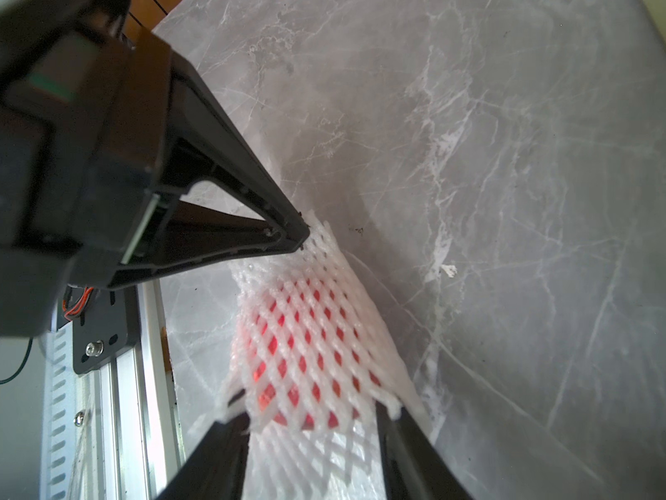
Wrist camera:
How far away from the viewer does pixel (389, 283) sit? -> 0.161 m
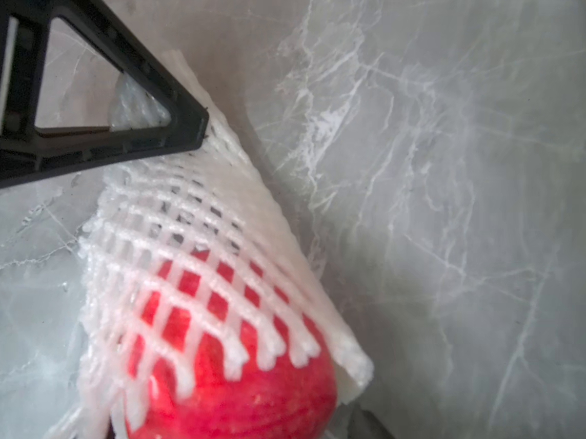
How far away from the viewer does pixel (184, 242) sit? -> 0.102 m
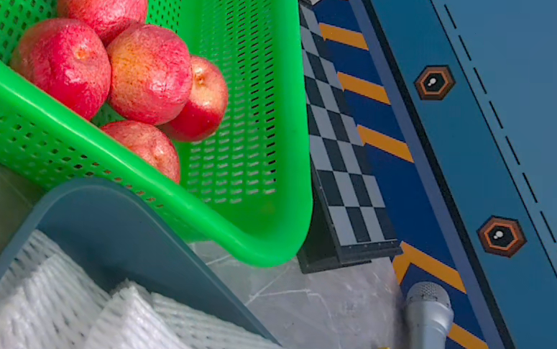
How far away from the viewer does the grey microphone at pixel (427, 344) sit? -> 0.587 m
